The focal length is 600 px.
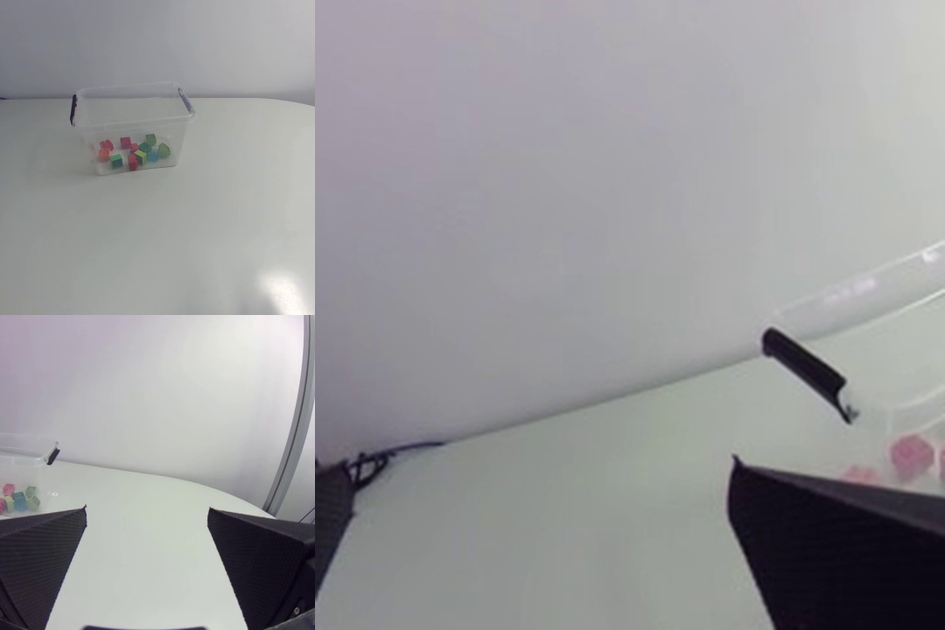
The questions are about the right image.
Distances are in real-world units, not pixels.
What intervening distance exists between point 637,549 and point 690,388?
288 mm

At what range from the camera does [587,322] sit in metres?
0.777

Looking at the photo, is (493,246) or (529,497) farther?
(493,246)

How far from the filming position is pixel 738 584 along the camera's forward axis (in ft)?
1.439

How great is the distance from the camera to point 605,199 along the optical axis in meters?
0.724

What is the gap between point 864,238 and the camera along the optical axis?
2.509 ft

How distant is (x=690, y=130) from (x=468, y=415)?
48.4cm

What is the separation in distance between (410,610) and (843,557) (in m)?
0.546

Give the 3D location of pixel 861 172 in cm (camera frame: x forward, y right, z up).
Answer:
(73.5, 31.1, 18.5)

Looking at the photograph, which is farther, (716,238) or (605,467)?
(716,238)

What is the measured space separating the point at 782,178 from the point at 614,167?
215mm

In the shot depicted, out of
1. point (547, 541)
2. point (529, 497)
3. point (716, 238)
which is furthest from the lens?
point (716, 238)

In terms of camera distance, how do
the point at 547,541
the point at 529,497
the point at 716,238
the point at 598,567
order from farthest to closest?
the point at 716,238
the point at 529,497
the point at 547,541
the point at 598,567

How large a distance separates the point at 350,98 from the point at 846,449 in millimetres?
696

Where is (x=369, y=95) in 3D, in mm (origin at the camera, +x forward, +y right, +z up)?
(655, -315, 276)

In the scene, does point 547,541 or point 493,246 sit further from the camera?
point 493,246

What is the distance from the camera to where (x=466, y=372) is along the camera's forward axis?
78.5 cm

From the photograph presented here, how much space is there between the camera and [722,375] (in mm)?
777

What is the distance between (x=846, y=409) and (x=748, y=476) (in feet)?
0.816

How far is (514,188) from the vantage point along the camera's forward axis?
0.710 meters

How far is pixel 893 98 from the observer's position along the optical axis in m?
0.705

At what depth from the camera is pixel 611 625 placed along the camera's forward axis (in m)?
0.431

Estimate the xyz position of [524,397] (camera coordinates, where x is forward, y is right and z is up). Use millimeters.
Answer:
(803, -143, -112)
